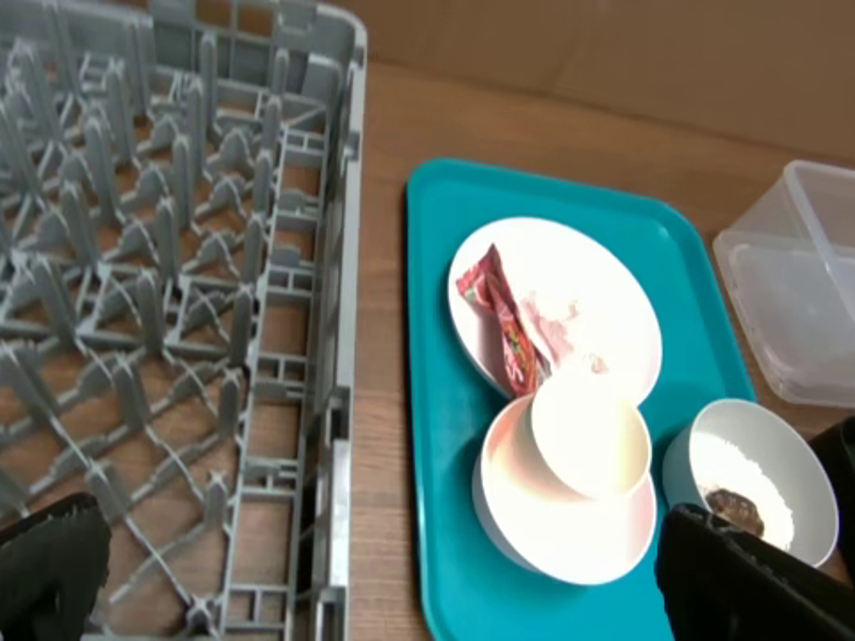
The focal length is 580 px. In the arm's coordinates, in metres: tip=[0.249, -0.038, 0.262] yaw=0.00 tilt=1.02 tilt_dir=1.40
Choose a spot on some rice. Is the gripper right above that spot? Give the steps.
Rice: at (725, 470)
Where the gripper would land: (248, 623)
Gap right in the picture ≈ 0.338 m
Gap up in the picture ≈ 0.110 m
Picture right, in the arm's axes = (cos(yaw), sin(yaw)) = (cos(0.00), sin(0.00)) = (1.000, 0.000)
Picture up, in the arm's axes = (-sin(yaw), cos(yaw)) = (0.000, 1.000)
Move = gap right · picture right + gap up · picture up = 0.338 · (1.000, 0.000) + 0.110 · (0.000, 1.000) = (0.338, 0.110) m
New position = tip + move = (0.249, -0.038) + (0.338, 0.110) = (0.587, 0.072) m
Length of the move = √(0.338² + 0.110²) = 0.355 m
Lined up (within 0.02 m)? 0.355 ≥ 0.02, so no
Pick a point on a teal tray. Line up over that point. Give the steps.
Teal tray: at (487, 599)
Where the gripper would land: (248, 623)
Gap right in the picture ≈ 0.145 m
Gap up in the picture ≈ 0.018 m
Picture right, in the arm's axes = (cos(yaw), sin(yaw)) = (cos(0.00), sin(0.00)) = (1.000, 0.000)
Picture up, in the arm's axes = (-sin(yaw), cos(yaw)) = (0.000, 1.000)
Move = gap right · picture right + gap up · picture up = 0.145 · (1.000, 0.000) + 0.018 · (0.000, 1.000) = (0.145, 0.018) m
New position = tip + move = (0.249, -0.038) + (0.145, 0.018) = (0.394, -0.020) m
Length of the move = √(0.145² + 0.018²) = 0.146 m
Lined up already (within 0.02 m)? 0.146 ≥ 0.02, so no
